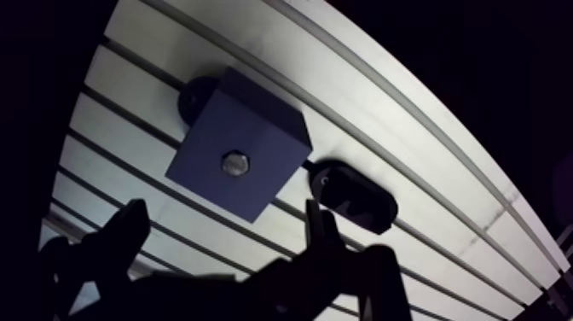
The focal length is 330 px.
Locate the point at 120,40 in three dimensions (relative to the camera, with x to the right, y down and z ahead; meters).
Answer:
(-0.136, -0.108, 0.234)

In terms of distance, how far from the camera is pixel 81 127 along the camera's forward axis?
27.1 cm

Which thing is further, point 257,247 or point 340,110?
point 257,247

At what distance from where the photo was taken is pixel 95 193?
0.310m

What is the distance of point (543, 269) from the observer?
16.56 inches

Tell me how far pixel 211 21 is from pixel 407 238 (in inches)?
12.00

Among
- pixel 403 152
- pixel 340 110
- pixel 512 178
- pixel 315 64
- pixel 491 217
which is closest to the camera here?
pixel 315 64

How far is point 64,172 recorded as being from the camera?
296 millimetres

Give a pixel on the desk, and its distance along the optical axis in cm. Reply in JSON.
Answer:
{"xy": [384, 128], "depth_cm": 28.5}

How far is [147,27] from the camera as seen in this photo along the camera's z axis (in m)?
0.232

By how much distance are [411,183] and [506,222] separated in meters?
0.178

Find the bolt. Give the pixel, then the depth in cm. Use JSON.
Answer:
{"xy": [235, 164], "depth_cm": 21.7}

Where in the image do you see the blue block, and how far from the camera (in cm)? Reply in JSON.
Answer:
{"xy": [255, 128], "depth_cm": 20.6}

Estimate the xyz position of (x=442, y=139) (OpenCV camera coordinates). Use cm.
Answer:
(16.0, -3.0, 29.9)

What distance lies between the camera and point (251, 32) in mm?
240

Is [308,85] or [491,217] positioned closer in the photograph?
[308,85]

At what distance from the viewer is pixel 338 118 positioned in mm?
286

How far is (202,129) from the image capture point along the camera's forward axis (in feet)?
0.669

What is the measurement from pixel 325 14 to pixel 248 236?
0.232 m

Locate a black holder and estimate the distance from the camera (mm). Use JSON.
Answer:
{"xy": [354, 196], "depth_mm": 286}

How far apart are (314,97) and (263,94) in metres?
0.052
